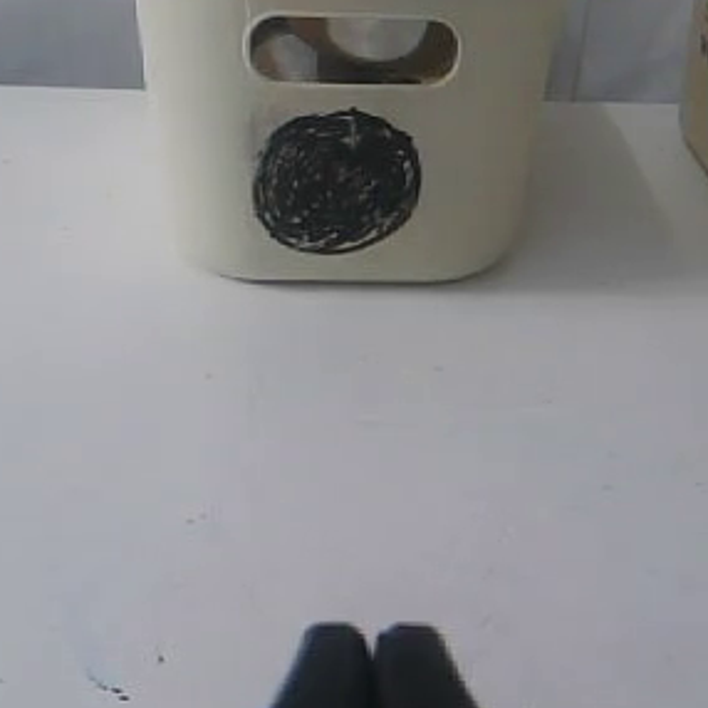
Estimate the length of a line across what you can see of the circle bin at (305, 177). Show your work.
Real size ~ 15.5 cm
Edge pixels: (144, 65), (548, 65)
Size in pixels = 548 - 144 = 404 px
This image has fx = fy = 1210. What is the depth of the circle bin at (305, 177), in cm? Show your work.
Depth = focal length * real size / size in pixels = 1210 * 15.5 / 404 = 46.4 cm
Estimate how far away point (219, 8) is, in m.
0.436
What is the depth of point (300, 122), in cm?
46.4
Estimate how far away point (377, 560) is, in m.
0.377
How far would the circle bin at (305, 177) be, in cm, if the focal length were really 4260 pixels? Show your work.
Depth = focal length * real size / size in pixels = 4260 * 15.5 / 404 = 163.4 cm
